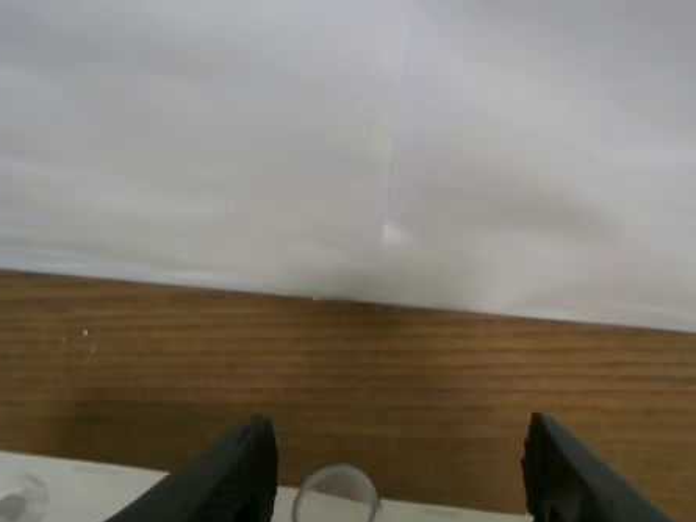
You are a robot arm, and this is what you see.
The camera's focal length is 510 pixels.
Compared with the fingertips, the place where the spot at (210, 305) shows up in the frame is higher.
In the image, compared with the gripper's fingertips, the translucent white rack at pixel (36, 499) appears lower.
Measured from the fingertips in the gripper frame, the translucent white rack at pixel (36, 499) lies 9.0 centimetres to the left, 3.3 centimetres down and 1.1 centimetres forward.
